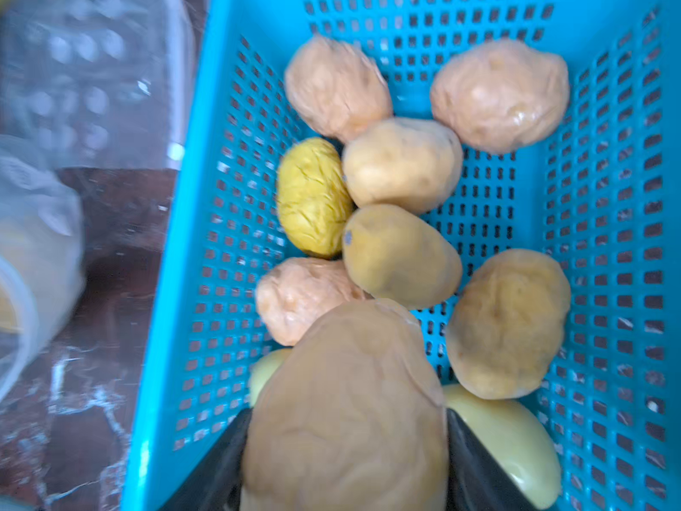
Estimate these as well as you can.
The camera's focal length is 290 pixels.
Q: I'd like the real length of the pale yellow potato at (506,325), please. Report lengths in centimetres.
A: About 8.8 centimetres
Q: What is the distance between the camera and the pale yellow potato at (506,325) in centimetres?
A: About 16.2 centimetres
